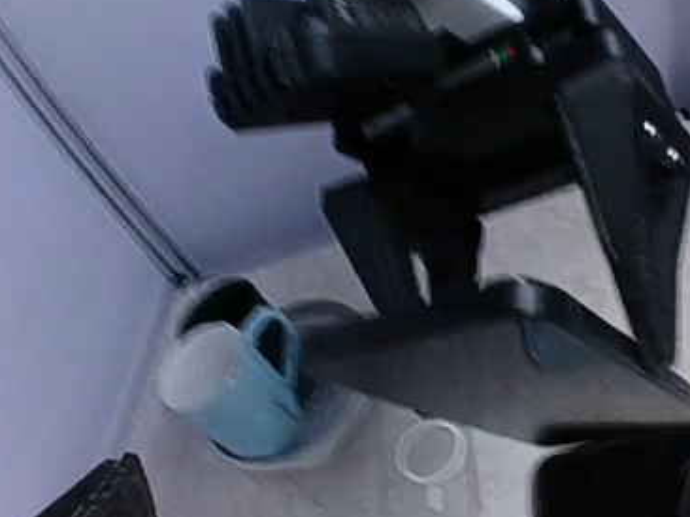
1. Scanning the image from left to right, is the mug passed before the phone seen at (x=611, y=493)?
Yes.
2. To move the phone toward the middle of the image, do I slide it right or left?
Left.
3. Which way, left or right, should a helper shove the mug, as seen by the camera, so the gap between it and the gripper grows?
Left.
4. If this photo were flipped upside down, would the phone appear above the mug?
Yes.
